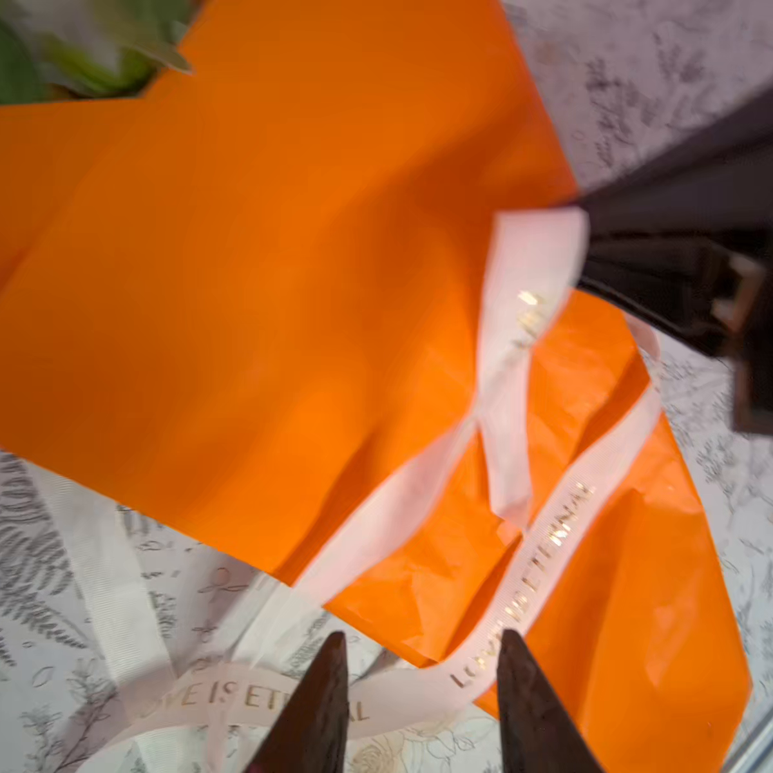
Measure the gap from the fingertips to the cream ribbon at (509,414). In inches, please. 5.1
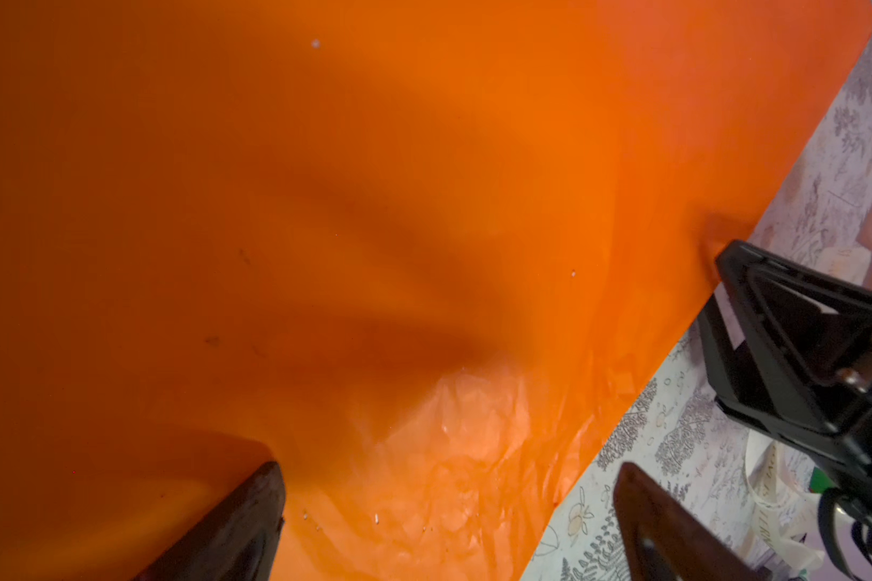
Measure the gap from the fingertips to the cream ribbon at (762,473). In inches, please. 16.8
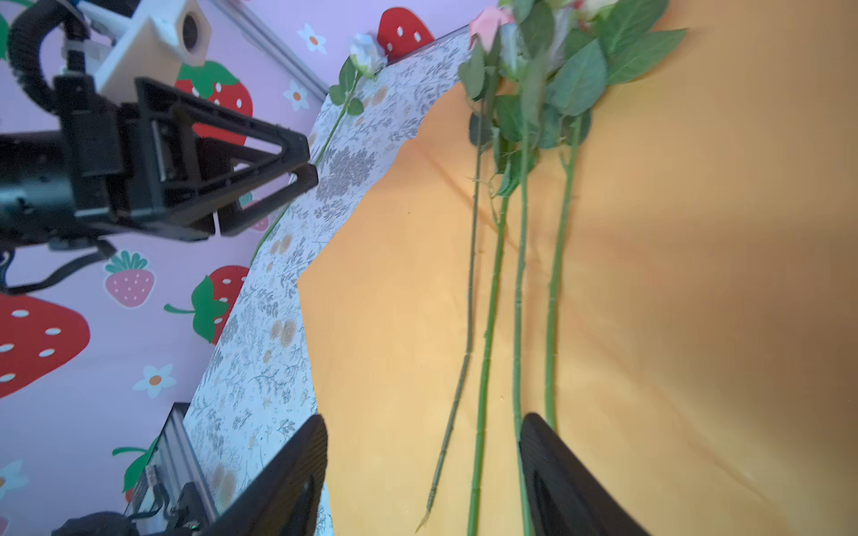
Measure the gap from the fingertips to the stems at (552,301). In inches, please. 6.6
